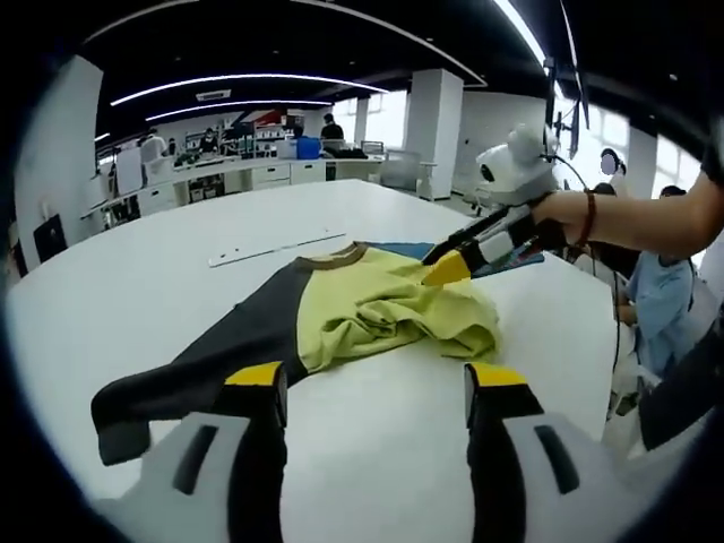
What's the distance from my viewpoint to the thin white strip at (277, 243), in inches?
approximately 17.7 inches

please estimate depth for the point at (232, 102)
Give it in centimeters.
approximately 444.6 centimeters

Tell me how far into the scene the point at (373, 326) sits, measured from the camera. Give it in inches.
approximately 10.2 inches

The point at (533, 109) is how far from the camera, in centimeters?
approximately 321.3 centimeters

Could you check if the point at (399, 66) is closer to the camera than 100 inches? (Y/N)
N

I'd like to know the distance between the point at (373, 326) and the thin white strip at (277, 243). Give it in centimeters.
approximately 29.2 centimeters

